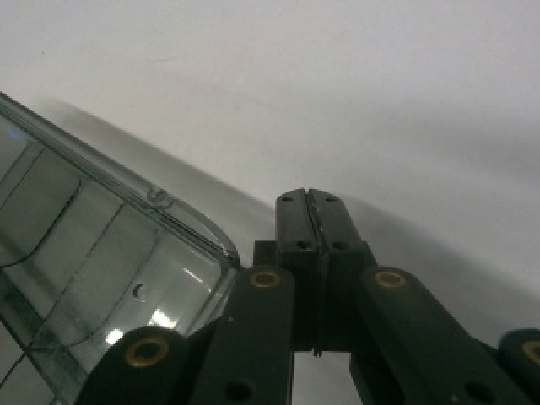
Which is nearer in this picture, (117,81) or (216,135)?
(216,135)

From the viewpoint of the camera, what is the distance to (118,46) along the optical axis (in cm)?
20.9

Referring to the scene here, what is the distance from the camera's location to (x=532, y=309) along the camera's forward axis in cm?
9.4

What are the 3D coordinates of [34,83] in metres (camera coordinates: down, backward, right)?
(-0.075, -0.229, -0.148)

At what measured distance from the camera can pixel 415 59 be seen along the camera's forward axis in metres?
0.134

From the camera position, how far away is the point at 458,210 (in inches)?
4.32

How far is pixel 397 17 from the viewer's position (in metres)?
0.145

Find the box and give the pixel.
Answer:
(54, 279)

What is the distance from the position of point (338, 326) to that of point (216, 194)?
0.080m

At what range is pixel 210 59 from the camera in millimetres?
176

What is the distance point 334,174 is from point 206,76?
84mm

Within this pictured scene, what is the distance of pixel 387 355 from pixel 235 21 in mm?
170

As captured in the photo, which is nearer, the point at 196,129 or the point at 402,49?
the point at 402,49

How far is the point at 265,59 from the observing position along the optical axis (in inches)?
6.38

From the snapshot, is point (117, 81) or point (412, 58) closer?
point (412, 58)

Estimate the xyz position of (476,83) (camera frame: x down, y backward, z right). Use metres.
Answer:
(-0.040, -0.122, 0.069)

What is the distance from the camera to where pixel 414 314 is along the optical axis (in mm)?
61

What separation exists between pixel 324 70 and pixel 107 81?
0.124 metres
